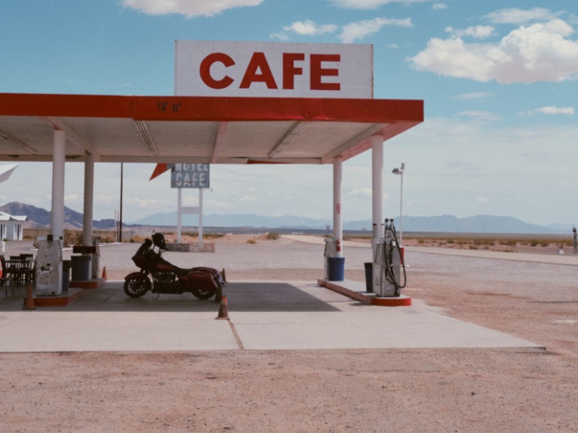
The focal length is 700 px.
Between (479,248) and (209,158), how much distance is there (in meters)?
56.1

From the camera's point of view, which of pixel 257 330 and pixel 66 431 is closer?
pixel 66 431

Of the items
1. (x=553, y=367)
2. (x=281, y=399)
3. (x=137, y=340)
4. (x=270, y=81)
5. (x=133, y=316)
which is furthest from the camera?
(x=270, y=81)

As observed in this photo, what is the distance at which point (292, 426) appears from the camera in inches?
252

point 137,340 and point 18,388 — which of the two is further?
point 137,340

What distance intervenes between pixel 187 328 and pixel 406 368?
478 cm

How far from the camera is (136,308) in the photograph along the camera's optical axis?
51.2 feet

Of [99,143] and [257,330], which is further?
[99,143]

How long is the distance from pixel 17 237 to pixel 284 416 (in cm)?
7940

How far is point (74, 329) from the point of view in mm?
12401

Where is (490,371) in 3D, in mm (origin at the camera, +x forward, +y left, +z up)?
(8930, -2564, -1975)

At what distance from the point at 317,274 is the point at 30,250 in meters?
27.9

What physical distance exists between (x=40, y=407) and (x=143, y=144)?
14442 mm

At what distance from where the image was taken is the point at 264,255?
4630cm

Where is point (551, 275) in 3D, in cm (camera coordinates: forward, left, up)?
(2970, -1113, -250)

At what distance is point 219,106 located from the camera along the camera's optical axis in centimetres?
1483

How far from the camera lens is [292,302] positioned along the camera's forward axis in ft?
56.4

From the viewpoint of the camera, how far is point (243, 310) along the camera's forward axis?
50.6 ft

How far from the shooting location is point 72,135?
60.6ft

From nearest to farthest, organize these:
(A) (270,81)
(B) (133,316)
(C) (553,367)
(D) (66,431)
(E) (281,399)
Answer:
(D) (66,431) → (E) (281,399) → (C) (553,367) → (B) (133,316) → (A) (270,81)

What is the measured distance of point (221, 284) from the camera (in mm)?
17055

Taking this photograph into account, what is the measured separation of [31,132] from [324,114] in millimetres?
7717

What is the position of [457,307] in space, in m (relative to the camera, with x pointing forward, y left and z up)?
(16.85, -4.04, -2.19)
